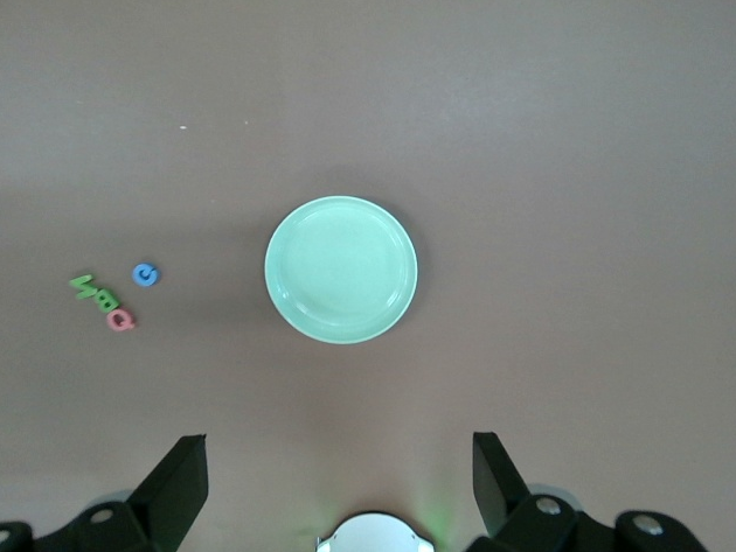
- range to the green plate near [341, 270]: 24 inches
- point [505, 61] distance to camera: 21 inches
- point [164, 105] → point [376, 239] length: 13 inches
